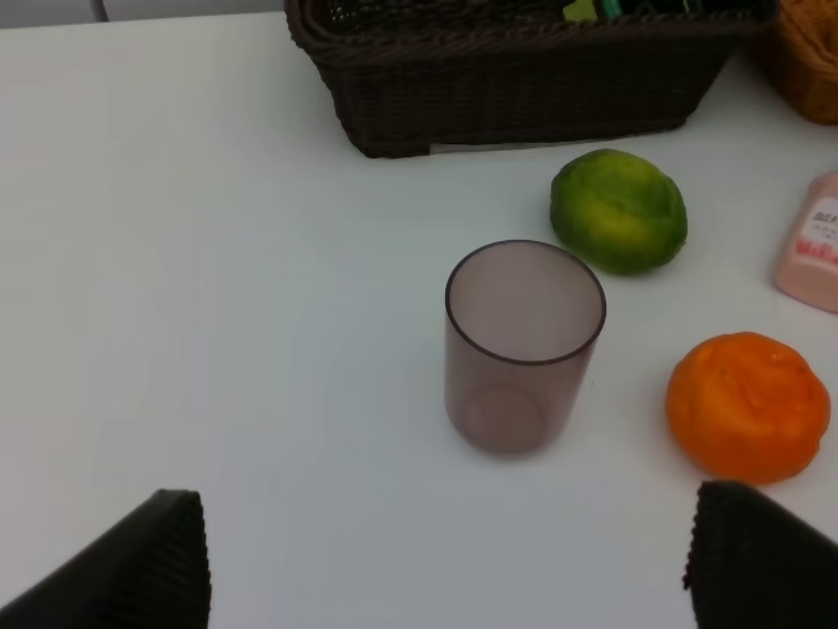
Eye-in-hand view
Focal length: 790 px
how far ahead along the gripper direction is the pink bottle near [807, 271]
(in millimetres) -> Approximately 309 millimetres.
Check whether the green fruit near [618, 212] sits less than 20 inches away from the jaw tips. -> yes
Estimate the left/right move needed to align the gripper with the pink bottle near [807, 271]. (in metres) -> About 0.206 metres right, I think.
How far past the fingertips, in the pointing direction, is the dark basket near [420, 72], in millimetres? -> 369 millimetres in the pointing direction.
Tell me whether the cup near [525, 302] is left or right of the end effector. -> Easy: right.
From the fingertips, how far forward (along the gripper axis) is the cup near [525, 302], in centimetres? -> 23.1 centimetres or so.
